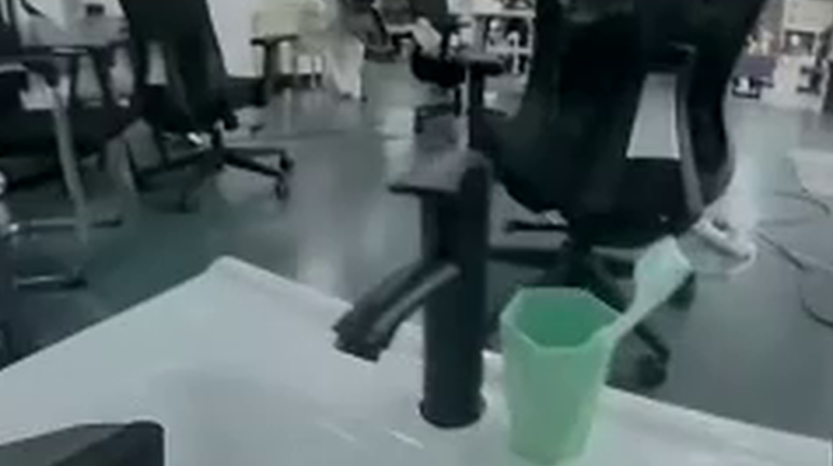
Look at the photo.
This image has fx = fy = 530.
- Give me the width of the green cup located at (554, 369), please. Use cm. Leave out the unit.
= 5.7
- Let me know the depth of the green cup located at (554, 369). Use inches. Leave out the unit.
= 11.0
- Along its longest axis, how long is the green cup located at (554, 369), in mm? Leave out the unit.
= 110
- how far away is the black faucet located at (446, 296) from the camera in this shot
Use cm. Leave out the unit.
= 30.4
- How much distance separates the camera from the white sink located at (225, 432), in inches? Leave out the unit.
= 12.7
